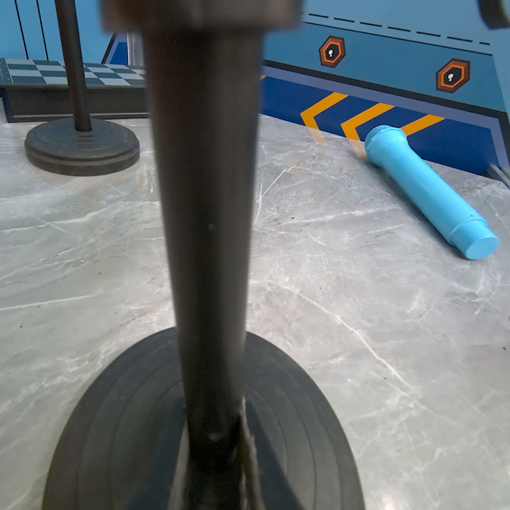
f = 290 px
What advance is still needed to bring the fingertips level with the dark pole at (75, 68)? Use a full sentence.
To be level with the dark pole at (75, 68), the gripper must still advance 249 millimetres.

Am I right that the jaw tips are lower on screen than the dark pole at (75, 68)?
Yes.

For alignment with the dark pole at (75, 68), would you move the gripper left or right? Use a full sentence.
For alignment with the dark pole at (75, 68), the direction of travel is left.

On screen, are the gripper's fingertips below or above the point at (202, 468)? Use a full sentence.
In the frame, the gripper's fingertips are above the point at (202, 468).

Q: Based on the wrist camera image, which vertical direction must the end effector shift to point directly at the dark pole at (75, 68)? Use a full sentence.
For the jaws to point directly at the dark pole at (75, 68), the camera frame direction is up.

